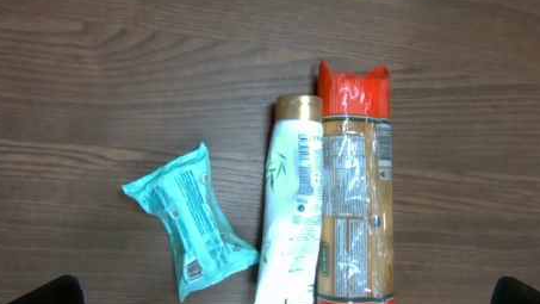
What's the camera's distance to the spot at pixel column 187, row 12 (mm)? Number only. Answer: 412
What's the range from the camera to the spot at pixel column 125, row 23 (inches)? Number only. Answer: 15.7
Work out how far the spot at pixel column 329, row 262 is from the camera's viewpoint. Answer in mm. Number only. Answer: 378
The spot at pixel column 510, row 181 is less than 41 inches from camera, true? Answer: yes
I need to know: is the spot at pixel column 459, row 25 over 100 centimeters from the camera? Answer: no
